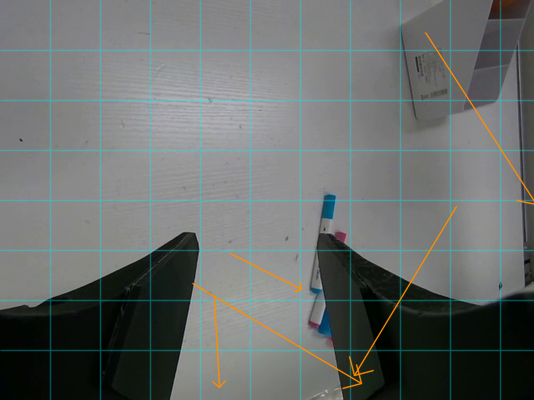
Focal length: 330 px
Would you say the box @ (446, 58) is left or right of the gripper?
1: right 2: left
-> 1
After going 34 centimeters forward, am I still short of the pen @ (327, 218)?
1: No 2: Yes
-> 1
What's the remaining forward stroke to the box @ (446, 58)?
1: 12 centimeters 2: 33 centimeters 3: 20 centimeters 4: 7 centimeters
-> 2
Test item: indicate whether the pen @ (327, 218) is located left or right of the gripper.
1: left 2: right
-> 2
